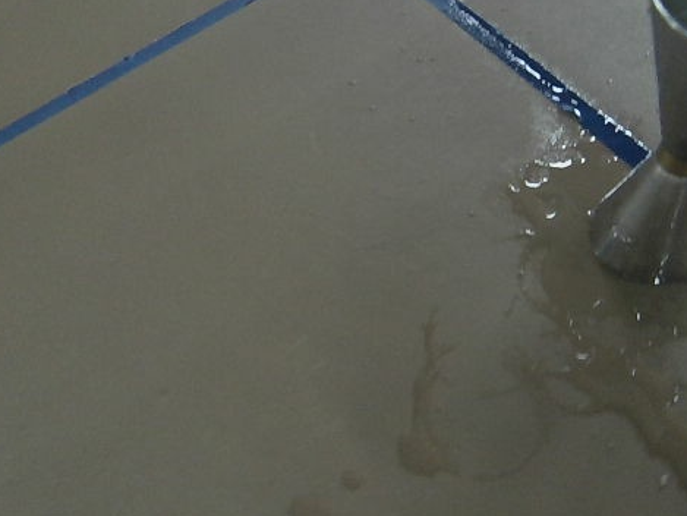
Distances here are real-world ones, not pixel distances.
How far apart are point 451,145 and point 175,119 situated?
0.13 meters

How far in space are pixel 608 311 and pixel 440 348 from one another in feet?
0.20

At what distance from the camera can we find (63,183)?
11.93 inches

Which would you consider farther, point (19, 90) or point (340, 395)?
point (19, 90)

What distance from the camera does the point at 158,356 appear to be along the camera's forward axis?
25.7 centimetres

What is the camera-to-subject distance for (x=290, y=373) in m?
0.24

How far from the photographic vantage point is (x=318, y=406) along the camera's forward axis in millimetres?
237

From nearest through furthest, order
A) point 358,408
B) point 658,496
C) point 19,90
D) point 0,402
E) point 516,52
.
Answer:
point 658,496
point 358,408
point 0,402
point 516,52
point 19,90

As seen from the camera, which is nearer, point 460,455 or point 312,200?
point 460,455

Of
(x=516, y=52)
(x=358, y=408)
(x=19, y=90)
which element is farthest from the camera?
(x=19, y=90)

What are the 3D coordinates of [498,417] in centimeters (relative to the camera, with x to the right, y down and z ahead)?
(5.1, 5.2, 22.4)

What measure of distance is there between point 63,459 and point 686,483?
20.6cm

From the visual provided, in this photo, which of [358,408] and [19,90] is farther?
[19,90]

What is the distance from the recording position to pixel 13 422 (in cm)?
25.5

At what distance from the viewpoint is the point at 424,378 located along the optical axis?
23.4 centimetres

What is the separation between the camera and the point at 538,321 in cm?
23.6

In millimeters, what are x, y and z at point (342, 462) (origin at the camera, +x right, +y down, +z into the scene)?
(0, 67, 227)

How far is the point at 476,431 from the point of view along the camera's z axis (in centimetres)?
22.3

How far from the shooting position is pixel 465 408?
227mm

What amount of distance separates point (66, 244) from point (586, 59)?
0.764 feet

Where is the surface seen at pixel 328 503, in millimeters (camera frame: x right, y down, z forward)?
(-5, 79, 222)

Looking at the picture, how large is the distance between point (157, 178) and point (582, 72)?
18.7 centimetres

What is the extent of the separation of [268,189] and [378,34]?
9.4cm
